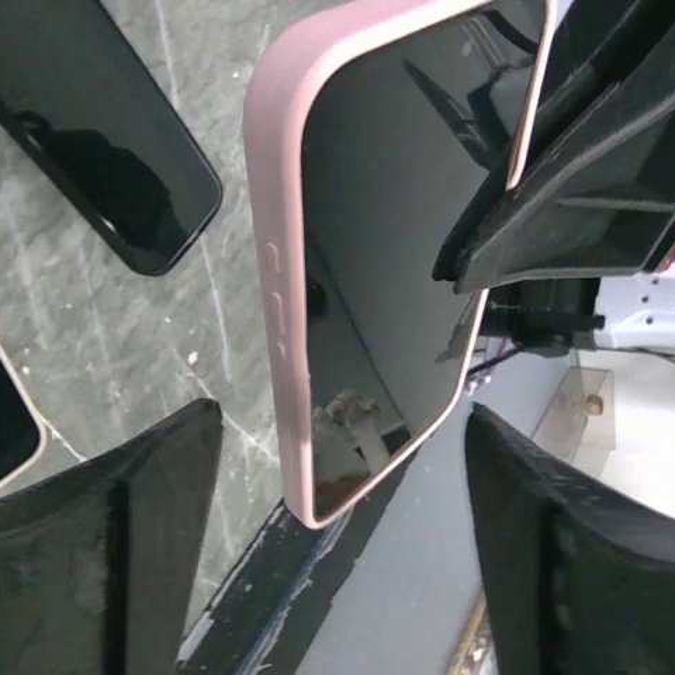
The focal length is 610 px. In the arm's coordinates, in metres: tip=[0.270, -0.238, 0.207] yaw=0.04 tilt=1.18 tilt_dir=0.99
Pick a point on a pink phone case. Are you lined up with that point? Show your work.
Pink phone case: pixel (352, 28)
Where the gripper would land if lowered vertically: (338, 412)
Offset right in the picture ≈ -0.044 m, after correcting for the viewing angle (in raw pixels, the point is right of the landing spot)
Offset up in the picture ≈ 0.066 m
Picture right, in the arm's axes = (cos(yaw), sin(yaw)) = (cos(0.04), sin(0.04)) = (0.999, 0.040)
Picture up, in the arm's axes = (-sin(yaw), cos(yaw)) = (-0.040, 0.999)
Move = offset right · picture right + offset up · picture up = -0.044 · (0.999, 0.040) + 0.066 · (-0.040, 0.999) = (-0.047, 0.064) m
Target = tip + move = (0.270, -0.238) + (-0.047, 0.064) = (0.223, -0.174) m
Length of the move = √((-0.047)² + 0.064²) = 0.079 m
Lined up (within 0.02 m)? 0.079 ≥ 0.02, so no
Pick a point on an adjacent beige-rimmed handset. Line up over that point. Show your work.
Adjacent beige-rimmed handset: pixel (394, 94)
Where the gripper would land if lowered vertically: (338, 412)
Offset right in the picture ≈ -0.029 m, after correcting for the viewing angle (in raw pixels, the point is right of the landing spot)
Offset up in the picture ≈ 0.061 m
Picture right, in the arm's axes = (cos(yaw), sin(yaw)) = (cos(0.04), sin(0.04)) = (0.999, 0.040)
Picture up, in the arm's axes = (-sin(yaw), cos(yaw)) = (-0.040, 0.999)
Move = offset right · picture right + offset up · picture up = -0.029 · (0.999, 0.040) + 0.061 · (-0.040, 0.999) = (-0.031, 0.060) m
Target = tip + move = (0.270, -0.238) + (-0.031, 0.060) = (0.239, -0.178) m
Length of the move = √((-0.031)² + 0.060²) = 0.068 m
Lined up before moving (within 0.02 m)? 0.068 ≥ 0.02, so no
